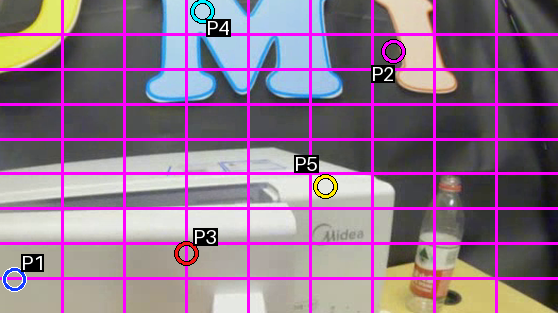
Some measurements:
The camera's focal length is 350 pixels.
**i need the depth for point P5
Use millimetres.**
194

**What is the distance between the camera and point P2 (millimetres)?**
681

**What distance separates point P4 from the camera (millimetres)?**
565

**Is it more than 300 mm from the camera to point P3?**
no

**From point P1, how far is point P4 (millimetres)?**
584

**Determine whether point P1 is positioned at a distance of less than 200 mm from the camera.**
yes

